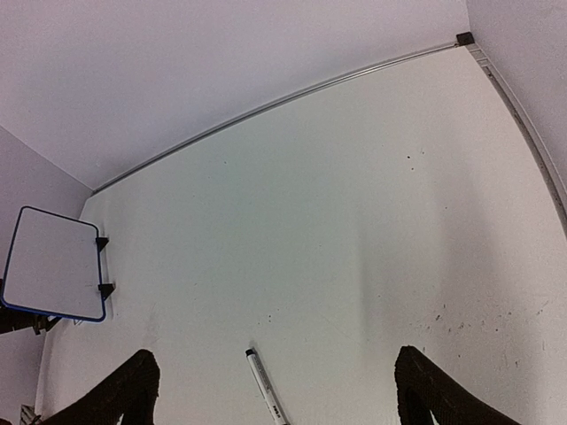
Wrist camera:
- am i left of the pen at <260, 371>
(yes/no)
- no
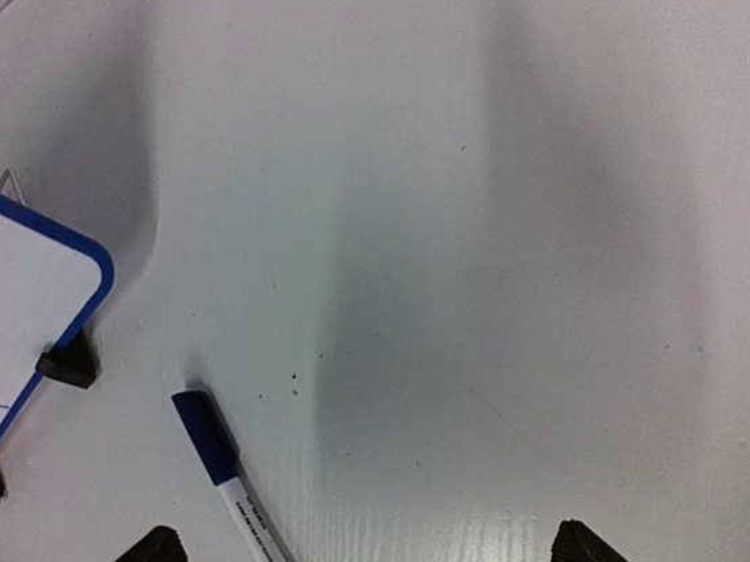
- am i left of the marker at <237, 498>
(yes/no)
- no
